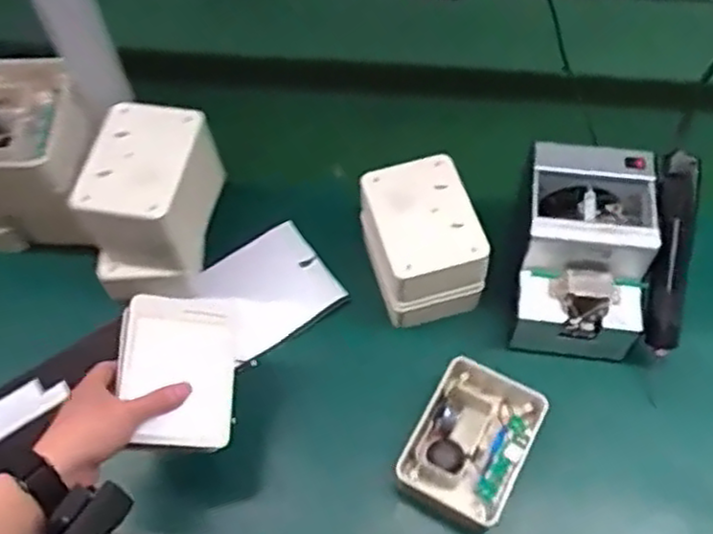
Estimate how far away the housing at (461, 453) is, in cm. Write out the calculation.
Edge pixels: (503, 374), (436, 512)
Actual span ~ 15.5 cm
Span in pixels = sqrt((503 - 436)**2 + (512 - 374)**2) = 153 px
Focal length ~ 740 px
Depth = focal length * actual span / span in pixels = 740 * 15.5 / 153 = 75.0 cm
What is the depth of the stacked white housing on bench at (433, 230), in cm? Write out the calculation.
Edge pixels: (406, 161), (450, 316)
Actual span ~ 17.9 cm
Span in pixels = sqrt((450 - 406)**2 + (316 - 161)**2) = 161 px
Depth = focal length * actual span / span in pixels = 740 * 17.9 / 161 = 82.3 cm
